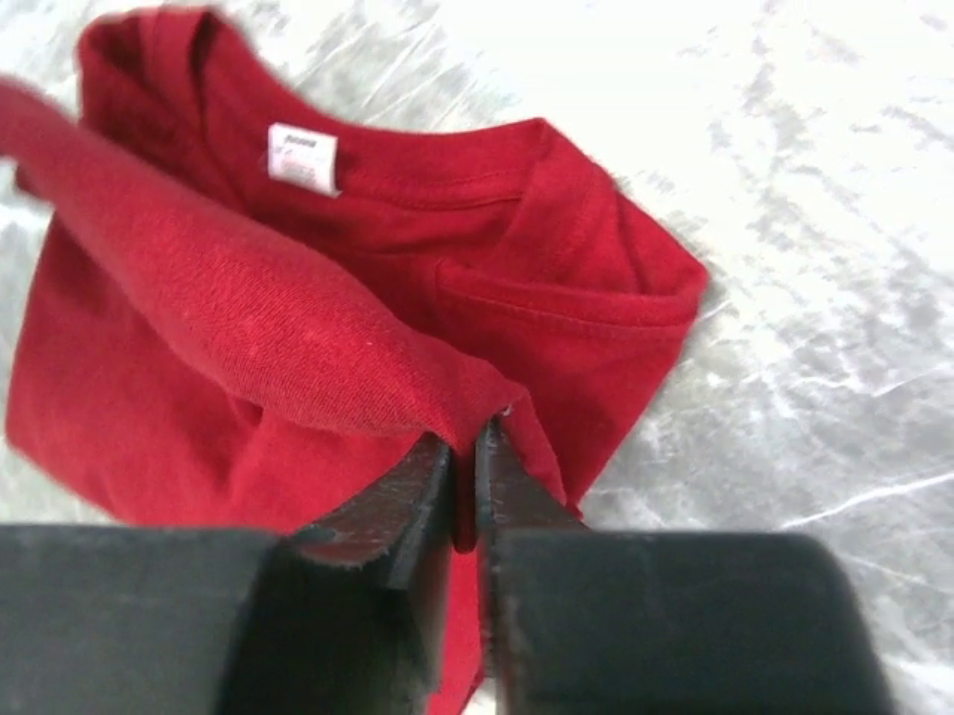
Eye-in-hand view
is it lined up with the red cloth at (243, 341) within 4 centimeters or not nope
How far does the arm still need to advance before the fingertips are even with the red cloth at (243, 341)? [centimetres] 1.0
